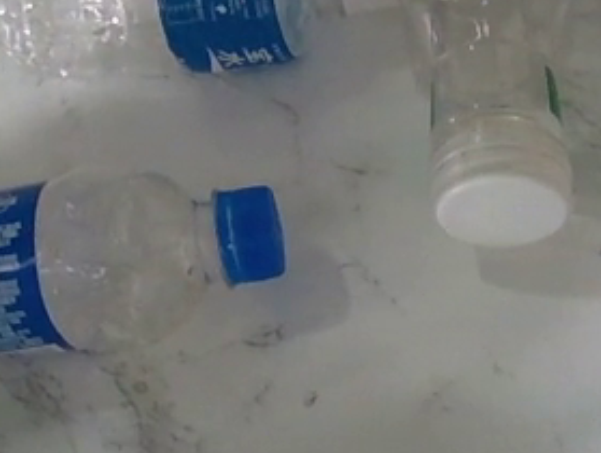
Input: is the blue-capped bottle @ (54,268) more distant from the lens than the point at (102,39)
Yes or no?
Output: No
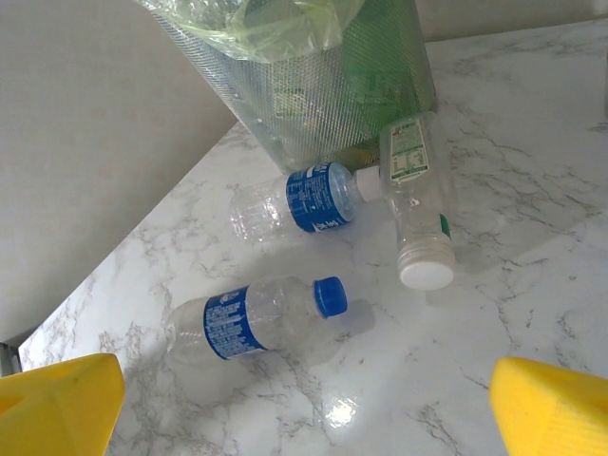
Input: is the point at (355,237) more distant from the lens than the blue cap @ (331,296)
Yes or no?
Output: Yes
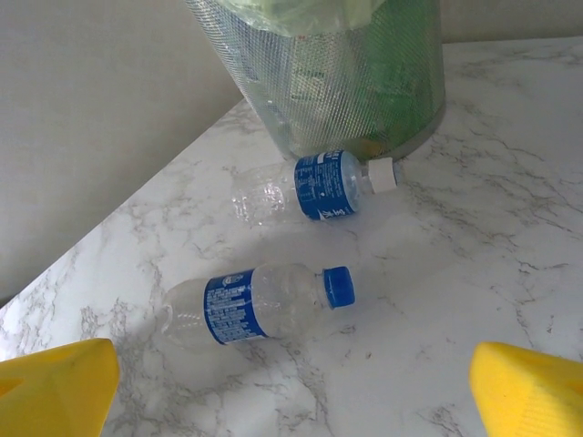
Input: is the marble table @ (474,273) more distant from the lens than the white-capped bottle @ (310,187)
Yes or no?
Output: No
